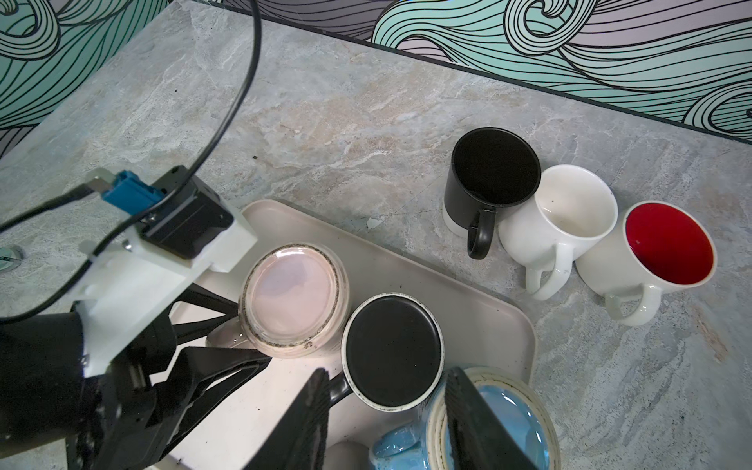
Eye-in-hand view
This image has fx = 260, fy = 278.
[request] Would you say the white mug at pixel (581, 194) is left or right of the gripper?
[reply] Right.
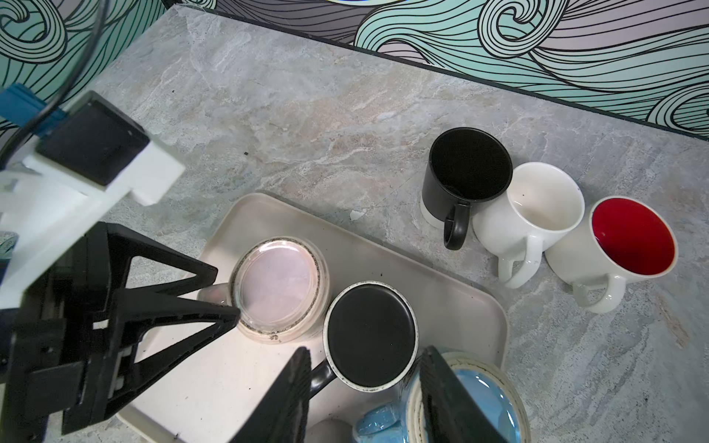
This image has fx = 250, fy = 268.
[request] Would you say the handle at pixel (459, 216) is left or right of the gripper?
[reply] Right.
